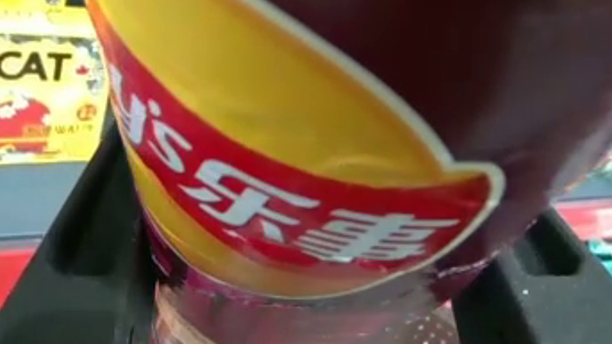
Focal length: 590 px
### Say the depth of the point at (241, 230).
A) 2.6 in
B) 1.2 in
A

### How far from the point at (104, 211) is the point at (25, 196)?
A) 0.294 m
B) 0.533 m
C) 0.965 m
A

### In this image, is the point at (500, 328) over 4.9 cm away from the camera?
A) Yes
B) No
A

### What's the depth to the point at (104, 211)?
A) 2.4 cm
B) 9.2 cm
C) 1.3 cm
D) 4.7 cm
B

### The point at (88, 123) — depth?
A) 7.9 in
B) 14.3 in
B

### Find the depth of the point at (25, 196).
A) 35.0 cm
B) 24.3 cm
A

